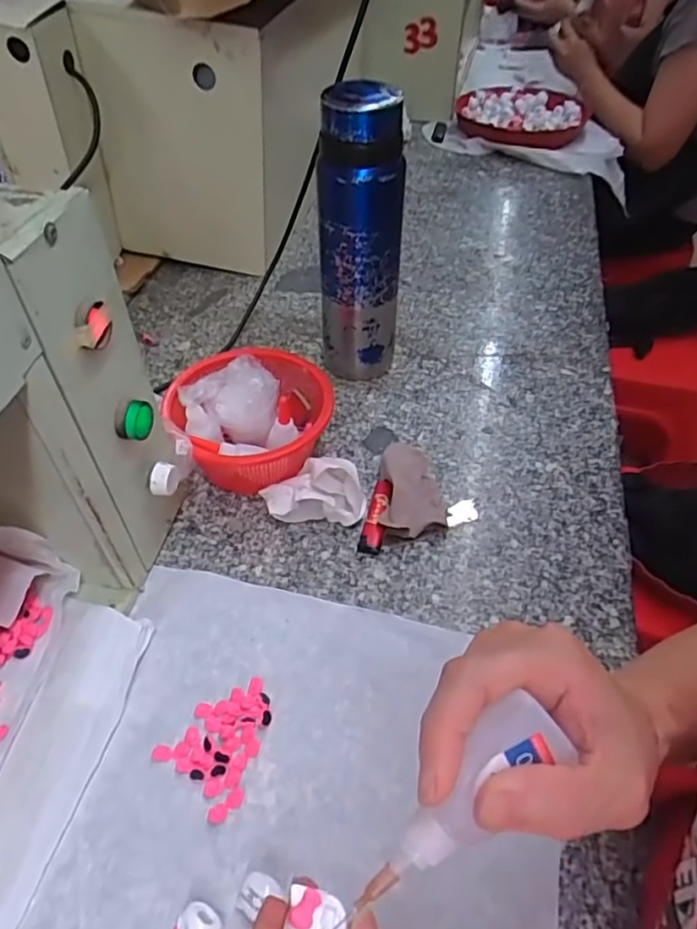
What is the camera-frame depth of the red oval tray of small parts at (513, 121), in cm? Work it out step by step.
Edge pixels: (455, 106), (587, 121)
Actual span across the view ≈ 23.9 cm
Span in pixels = √((587 − 455)² + (121 − 106)²) = 133 px
Focal length ≈ 600 px
Distance from the camera = focal length × actual span ÷ span in pixels = 600 × 23.9 ÷ 133 = 107.8 cm
